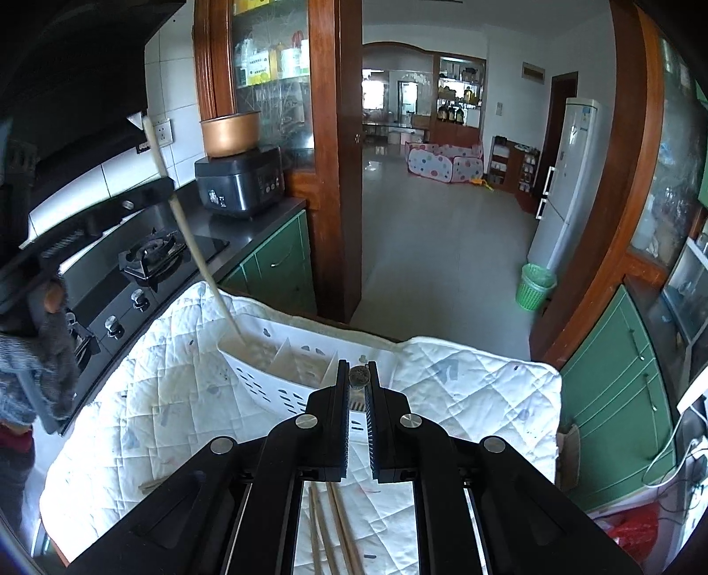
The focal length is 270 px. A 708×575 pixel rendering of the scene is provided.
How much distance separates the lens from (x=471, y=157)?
10.775ft

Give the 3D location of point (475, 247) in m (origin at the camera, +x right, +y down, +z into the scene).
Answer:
(1.064, -0.472, 2.177)

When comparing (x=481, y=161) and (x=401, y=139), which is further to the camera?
(x=401, y=139)

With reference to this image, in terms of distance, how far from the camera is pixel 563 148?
1247mm

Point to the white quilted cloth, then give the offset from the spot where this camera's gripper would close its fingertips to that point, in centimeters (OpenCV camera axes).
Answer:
[465, 389], offset (17.0, 9.9, 24.6)

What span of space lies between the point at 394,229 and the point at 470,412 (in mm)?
2180

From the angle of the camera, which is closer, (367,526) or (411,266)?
(367,526)

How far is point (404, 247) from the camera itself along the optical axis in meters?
2.15

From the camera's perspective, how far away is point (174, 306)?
1.736 feet

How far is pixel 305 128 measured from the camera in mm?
876

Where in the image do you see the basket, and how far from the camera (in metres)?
(266, 381), 0.272 metres

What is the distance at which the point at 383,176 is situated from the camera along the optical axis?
3479mm

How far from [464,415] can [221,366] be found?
399 millimetres

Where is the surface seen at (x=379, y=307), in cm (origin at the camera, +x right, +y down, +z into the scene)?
(15.9, 3.7, 166.1)

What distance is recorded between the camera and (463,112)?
3.40 meters

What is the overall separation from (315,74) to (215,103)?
503 mm

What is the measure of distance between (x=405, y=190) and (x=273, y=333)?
3.20 m

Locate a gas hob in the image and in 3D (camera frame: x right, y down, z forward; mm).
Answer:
(146, 257), at (-621, -133, 641)

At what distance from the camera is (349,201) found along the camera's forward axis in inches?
43.69

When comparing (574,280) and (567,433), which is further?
(574,280)

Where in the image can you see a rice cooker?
(241, 182)
